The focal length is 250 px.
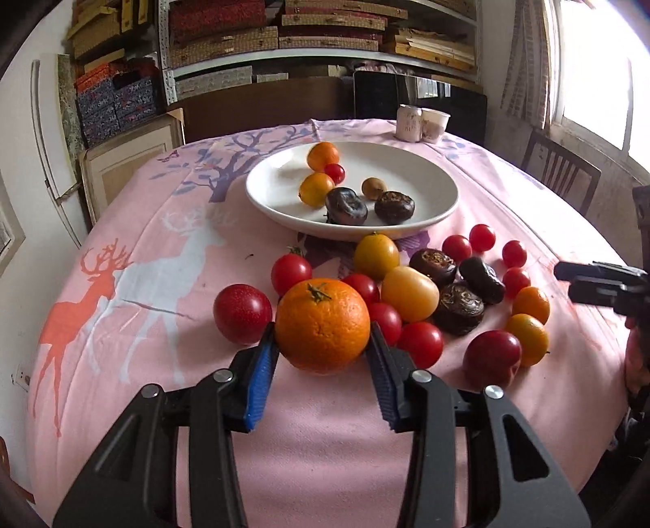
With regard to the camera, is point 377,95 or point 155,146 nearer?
point 155,146

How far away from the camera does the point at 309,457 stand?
10.4cm

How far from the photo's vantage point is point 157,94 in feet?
2.79

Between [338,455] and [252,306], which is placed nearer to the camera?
[338,455]

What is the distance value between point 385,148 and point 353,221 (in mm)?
217

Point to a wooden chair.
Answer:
[560, 178]

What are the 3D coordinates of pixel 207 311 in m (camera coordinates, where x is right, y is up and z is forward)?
(-0.089, -0.034, 0.178)

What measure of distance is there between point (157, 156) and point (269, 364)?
71.8cm

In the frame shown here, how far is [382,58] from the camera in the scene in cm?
100.1

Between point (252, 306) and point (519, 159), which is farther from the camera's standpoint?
point (519, 159)

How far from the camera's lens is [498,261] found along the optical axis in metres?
0.22

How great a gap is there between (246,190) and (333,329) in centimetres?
20.5

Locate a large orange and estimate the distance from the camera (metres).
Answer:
(322, 325), 0.098 metres

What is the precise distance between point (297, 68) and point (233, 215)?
1248 millimetres

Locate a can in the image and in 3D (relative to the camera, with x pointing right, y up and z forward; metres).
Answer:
(408, 121), at (0.207, 0.347, 0.497)

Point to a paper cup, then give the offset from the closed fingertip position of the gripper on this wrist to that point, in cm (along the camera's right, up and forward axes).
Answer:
(434, 123), offset (27.7, 38.6, 36.2)

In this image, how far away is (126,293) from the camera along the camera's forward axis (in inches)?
7.30

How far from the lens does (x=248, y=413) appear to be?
0.210 feet

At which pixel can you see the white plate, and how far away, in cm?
(427, 171), 31.4 cm

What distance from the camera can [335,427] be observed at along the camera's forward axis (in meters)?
0.12

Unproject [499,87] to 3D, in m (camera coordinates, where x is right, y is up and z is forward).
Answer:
(1.170, 1.182, 0.996)

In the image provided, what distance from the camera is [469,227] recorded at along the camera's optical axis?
0.854ft
